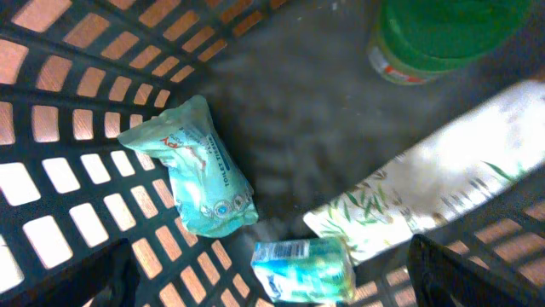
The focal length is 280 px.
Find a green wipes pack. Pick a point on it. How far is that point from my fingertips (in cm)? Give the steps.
Where the fingertips would meet: pixel (269, 252), depth: about 9.5 cm
Green wipes pack: pixel (176, 137), depth: about 21.3 cm
Ahead = object depth - fingertip depth = 21.3 - 9.5 = 11.8 cm
Right of the fingertips: about -7.3 cm
Down from the fingertips: about -4.7 cm
Straight-line distance = sqrt(ahead^2 + right^2 + down^2) = sqrt(11.8^2 + (-7.3)^2 + (-4.7)^2) = 14.6 cm
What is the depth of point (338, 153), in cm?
23.9
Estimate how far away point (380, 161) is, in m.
0.23
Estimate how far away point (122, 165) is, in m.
0.20
